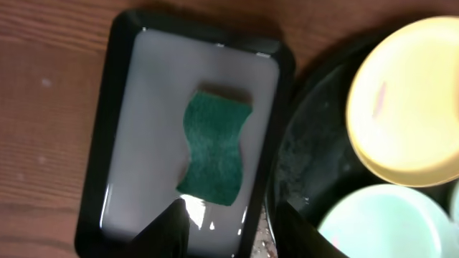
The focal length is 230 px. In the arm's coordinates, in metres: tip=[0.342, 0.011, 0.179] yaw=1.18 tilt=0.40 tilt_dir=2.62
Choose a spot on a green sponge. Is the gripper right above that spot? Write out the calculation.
Green sponge: at (215, 147)
Going straight down, the gripper lands at: (222, 152)
Error right in the picture ≈ -0.008 m
Error up in the picture ≈ 0.005 m
Picture right, in the arm's axes = (cos(yaw), sin(yaw)) = (cos(1.18), sin(1.18)) = (0.381, 0.925)
Picture up, in the arm's axes = (-sin(yaw), cos(yaw)) = (-0.925, 0.381)
Move = error right × picture right + error up × picture up = -0.008 × (0.381, 0.925) + 0.005 × (-0.925, 0.381) = (-0.008, -0.005) m
Target = tip + move = (0.342, 0.011) + (-0.008, -0.005) = (0.334, 0.006) m
Distance to move = √((-0.008)² + (-0.005)²) = 0.009 m
Lined up (within 0.02 m)? 0.009 < 0.02, so yes
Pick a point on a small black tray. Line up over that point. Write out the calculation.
Small black tray: at (110, 107)
Going straight down, the gripper lands at: (222, 152)
Error right in the picture ≈ -0.120 m
Error up in the picture ≈ 0.048 m
Picture right, in the arm's axes = (cos(yaw), sin(yaw)) = (cos(1.18), sin(1.18)) = (0.381, 0.925)
Picture up, in the arm's axes = (-sin(yaw), cos(yaw)) = (-0.925, 0.381)
Move = error right × picture right + error up × picture up = -0.120 × (0.381, 0.925) + 0.048 × (-0.925, 0.381) = (-0.090, -0.093) m
Target = tip + move = (0.342, 0.011) + (-0.090, -0.093) = (0.252, -0.082) m
Distance to move = √((-0.090)² + (-0.093)²) = 0.129 m
Lined up before moving (within 0.02 m)? 0.129 ≥ 0.02, so no
